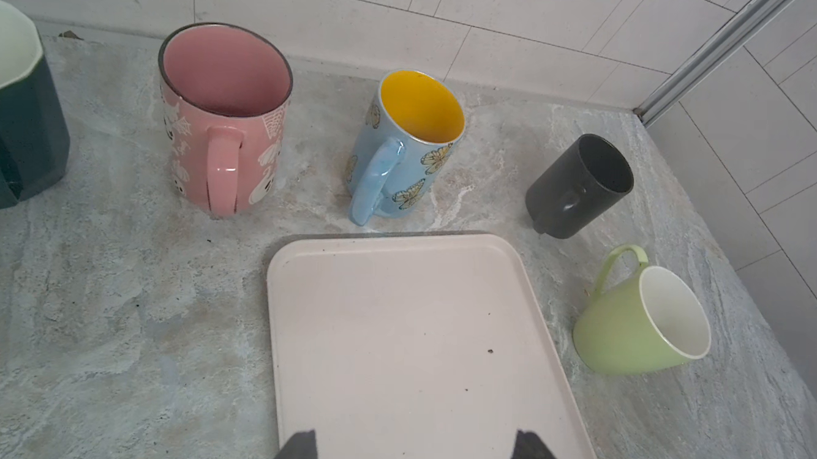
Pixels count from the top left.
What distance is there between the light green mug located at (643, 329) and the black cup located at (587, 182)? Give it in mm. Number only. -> 155
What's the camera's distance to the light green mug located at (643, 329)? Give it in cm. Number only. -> 36.0
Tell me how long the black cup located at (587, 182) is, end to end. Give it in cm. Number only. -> 12.8
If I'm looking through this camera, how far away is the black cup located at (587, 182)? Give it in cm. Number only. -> 44.6
